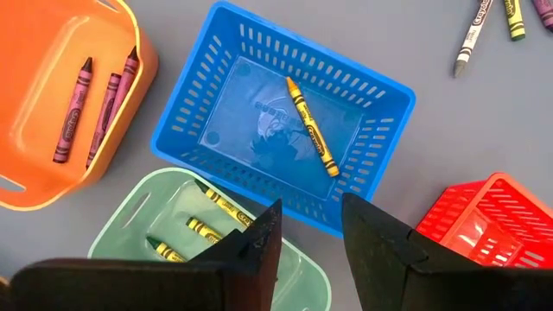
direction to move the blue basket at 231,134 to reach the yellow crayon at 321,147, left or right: right
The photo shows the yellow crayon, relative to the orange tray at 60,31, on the right.
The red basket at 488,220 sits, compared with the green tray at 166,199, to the right in the photo.
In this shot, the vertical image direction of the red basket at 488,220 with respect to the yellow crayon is down.
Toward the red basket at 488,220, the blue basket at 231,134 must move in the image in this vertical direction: down.
